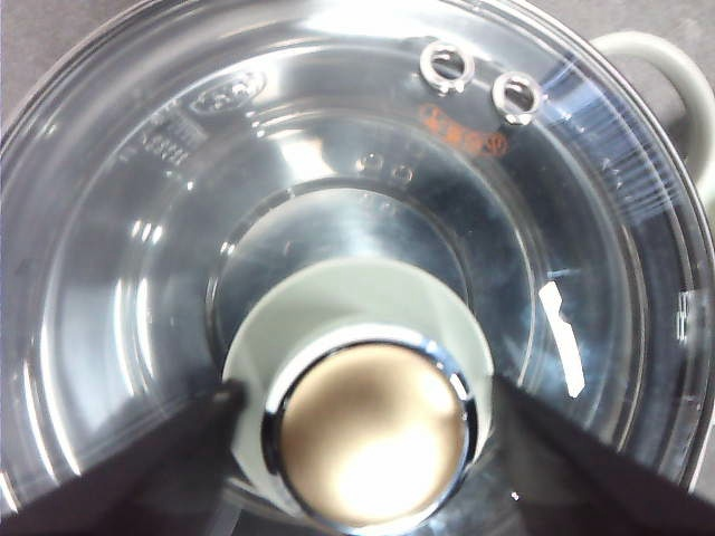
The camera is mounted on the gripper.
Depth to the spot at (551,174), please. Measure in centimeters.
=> 19 cm
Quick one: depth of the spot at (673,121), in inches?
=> 12 in
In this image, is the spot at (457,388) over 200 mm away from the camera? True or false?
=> false
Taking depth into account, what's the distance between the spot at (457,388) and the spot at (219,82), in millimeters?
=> 121 mm
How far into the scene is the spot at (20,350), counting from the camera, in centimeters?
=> 16 cm
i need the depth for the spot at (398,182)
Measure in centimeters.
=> 25 cm
